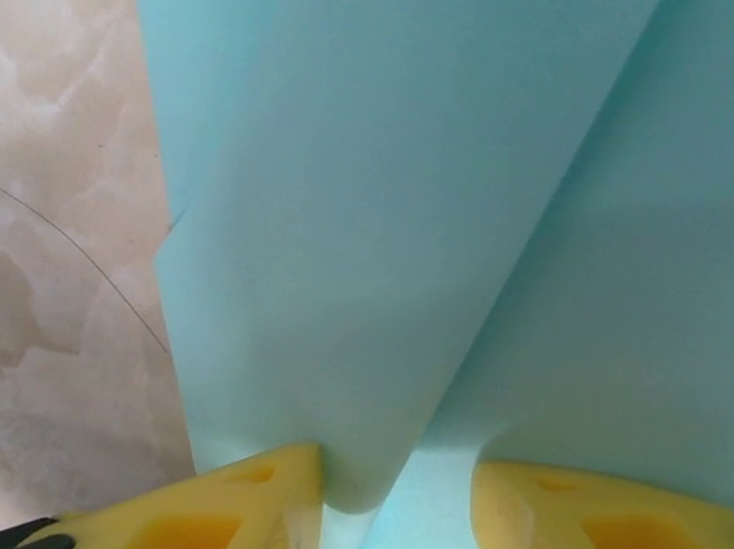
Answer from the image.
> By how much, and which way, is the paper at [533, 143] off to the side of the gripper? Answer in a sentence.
The left/right gap between the gripper fingers and the paper at [533, 143] measures 1.3 cm to the right.
